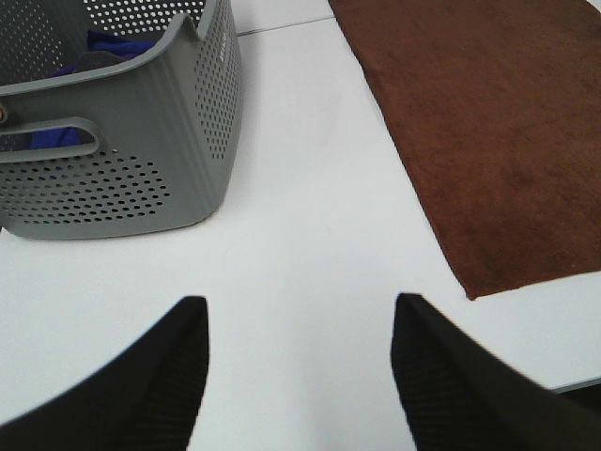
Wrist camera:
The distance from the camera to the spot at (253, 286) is 41.5 centimetres.
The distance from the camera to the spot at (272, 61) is 64.3 centimetres.
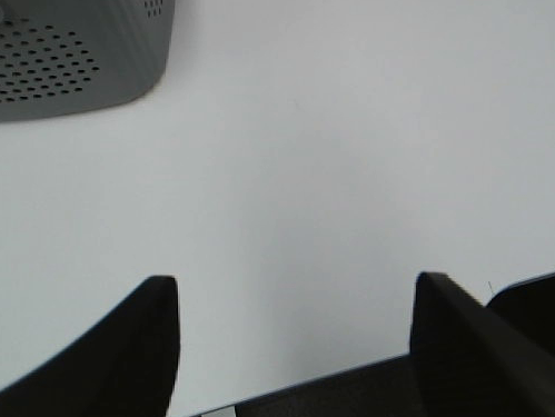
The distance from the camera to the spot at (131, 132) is 44.3 centimetres.
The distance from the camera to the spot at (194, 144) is 43.6 centimetres.
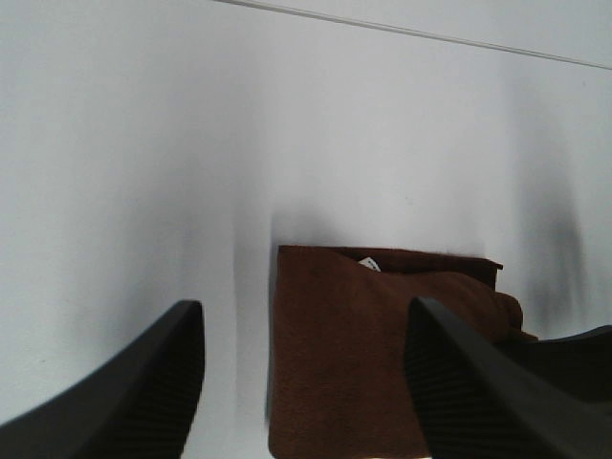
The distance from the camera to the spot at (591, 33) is 41.7 centimetres.
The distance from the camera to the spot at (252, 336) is 28.1 centimetres.
